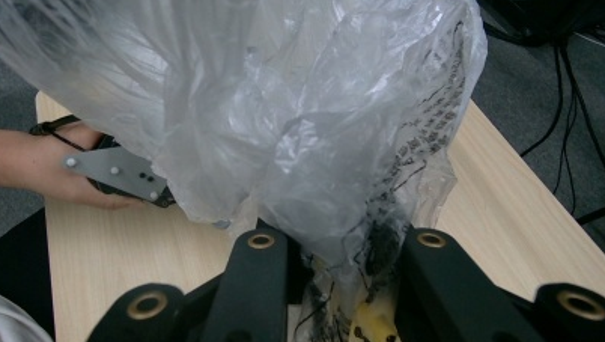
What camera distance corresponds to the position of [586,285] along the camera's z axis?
1.254ft

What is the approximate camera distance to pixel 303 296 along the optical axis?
80mm

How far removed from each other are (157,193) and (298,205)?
21.7 centimetres

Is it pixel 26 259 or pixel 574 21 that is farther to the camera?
pixel 574 21

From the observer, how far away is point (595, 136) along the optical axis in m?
1.286

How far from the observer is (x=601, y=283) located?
385 mm

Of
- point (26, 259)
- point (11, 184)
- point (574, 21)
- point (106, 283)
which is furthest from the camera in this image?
point (574, 21)

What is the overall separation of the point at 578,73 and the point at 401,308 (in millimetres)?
1879

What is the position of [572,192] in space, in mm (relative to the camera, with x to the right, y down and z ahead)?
(959, 75, 1169)

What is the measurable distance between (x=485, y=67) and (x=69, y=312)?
1617 millimetres

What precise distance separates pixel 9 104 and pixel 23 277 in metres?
1.073

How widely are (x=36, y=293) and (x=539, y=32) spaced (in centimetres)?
188.9

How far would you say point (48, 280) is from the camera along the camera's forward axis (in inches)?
16.27

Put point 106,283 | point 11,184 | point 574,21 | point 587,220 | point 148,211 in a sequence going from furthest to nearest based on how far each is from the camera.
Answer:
1. point 574,21
2. point 587,220
3. point 148,211
4. point 106,283
5. point 11,184

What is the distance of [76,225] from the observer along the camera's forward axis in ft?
1.229

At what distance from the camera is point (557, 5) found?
1.339 meters

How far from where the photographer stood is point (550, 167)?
1212mm

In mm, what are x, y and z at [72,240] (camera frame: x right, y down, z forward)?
(-261, 79, 367)

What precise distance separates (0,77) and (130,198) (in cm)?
136.7

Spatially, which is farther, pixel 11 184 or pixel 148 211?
pixel 148 211

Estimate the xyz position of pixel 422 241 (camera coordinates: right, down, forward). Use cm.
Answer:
(2.7, 1.6, 7.4)

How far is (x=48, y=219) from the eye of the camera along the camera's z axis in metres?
0.375
